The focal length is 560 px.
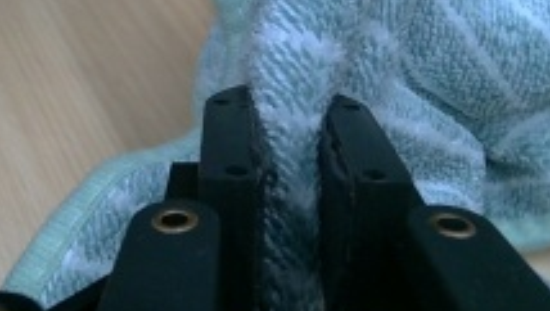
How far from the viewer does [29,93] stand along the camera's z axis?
17.1 cm

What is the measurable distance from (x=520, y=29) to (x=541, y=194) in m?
0.040

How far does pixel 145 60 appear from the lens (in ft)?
0.594

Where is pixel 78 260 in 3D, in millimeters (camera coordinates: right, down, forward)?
(-38, 20, 106)

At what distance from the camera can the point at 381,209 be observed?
3.00 inches

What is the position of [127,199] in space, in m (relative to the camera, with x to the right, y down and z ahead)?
(-0.031, 0.009, 0.117)

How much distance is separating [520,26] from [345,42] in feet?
0.179

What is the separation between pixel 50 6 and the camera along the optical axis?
0.631 ft

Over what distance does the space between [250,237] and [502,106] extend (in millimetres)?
87

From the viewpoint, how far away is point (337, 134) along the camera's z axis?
88 mm

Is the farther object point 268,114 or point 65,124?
point 65,124

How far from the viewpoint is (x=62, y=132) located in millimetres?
163

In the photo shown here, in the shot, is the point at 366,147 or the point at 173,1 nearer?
the point at 366,147

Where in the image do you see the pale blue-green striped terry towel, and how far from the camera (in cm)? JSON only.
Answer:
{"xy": [463, 14], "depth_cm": 13.4}

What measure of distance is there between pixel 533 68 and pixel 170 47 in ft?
0.358

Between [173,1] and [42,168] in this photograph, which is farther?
[173,1]

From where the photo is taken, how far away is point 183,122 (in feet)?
0.552

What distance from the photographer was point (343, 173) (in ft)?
0.269
